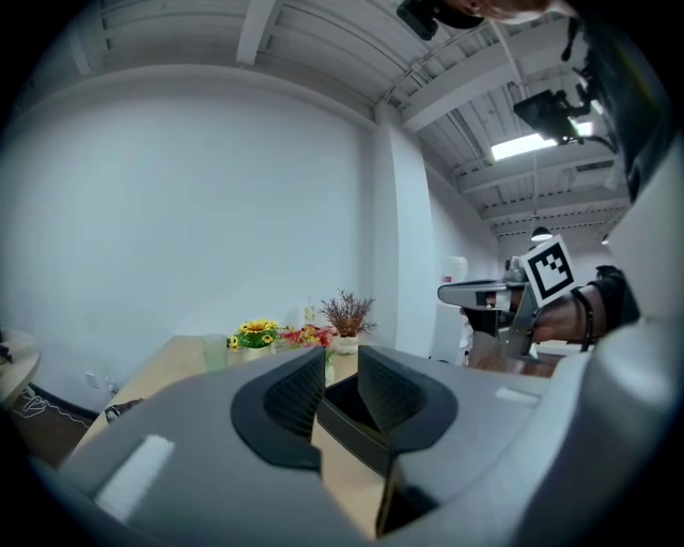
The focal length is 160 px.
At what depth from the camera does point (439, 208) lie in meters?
1.92

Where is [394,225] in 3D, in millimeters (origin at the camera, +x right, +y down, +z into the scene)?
(365, -324, 1062)

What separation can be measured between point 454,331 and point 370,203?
1.36 meters

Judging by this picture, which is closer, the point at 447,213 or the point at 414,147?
the point at 414,147

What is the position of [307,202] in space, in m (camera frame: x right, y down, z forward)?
(-0.216, -0.434, 0.936)

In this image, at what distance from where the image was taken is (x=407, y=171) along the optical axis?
1149mm

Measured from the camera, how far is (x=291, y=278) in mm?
887

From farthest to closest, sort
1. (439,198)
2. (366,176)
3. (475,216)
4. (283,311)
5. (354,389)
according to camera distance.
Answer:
(475,216), (439,198), (366,176), (283,311), (354,389)

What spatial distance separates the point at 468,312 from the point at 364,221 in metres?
1.06

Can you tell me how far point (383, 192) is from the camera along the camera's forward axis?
1.15 meters

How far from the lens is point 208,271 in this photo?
66.7cm

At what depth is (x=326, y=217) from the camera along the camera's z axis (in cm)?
100.5

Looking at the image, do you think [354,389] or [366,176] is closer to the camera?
[354,389]

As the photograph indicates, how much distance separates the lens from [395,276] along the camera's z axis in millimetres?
1035

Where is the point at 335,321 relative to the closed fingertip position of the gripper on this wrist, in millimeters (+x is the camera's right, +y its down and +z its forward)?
(-38, 148, 540)

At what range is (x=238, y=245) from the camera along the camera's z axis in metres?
0.74

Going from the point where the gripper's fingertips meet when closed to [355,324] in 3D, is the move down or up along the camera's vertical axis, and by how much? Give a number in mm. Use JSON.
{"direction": "down", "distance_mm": 160}

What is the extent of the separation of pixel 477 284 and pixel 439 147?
284.7 centimetres

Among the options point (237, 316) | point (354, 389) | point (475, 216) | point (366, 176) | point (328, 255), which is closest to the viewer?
point (354, 389)

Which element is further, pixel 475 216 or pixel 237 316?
pixel 475 216

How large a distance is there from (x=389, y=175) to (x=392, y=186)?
0.11 meters

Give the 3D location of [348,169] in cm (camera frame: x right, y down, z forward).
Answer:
(5.2, -79.1, 110.7)

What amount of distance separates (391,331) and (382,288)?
0.30 metres

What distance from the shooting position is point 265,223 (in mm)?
811

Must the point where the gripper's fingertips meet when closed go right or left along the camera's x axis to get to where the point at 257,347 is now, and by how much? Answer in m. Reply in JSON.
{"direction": "left", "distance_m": 0.307}

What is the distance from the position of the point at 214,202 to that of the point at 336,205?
0.73m

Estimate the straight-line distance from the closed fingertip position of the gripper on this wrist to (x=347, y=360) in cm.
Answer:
56.6
